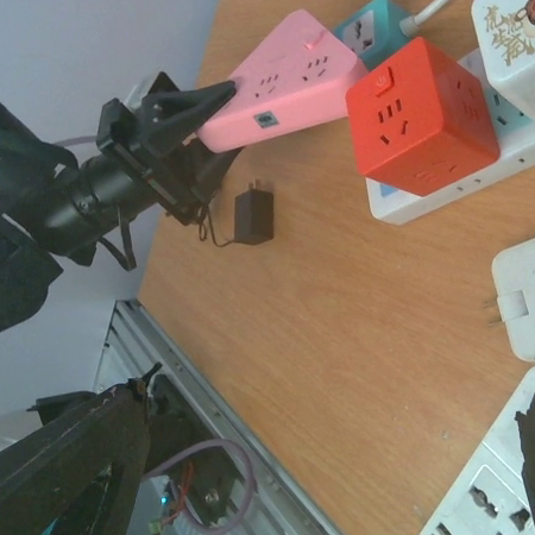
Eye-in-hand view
With image rows numbered from the top starting at zero, is the row number of the red cube at (425, 120) larger than that of the white power strip? Answer: no
If the white power strip is struck on the side facing away from the red cube at (425, 120), which way does it get knocked from the camera's view, left or right? Answer: left
From the camera's view, does putting your hand on the left side of the red cube at (425, 120) and pushing move the red cube at (425, 120) toward the white power strip? Answer: yes
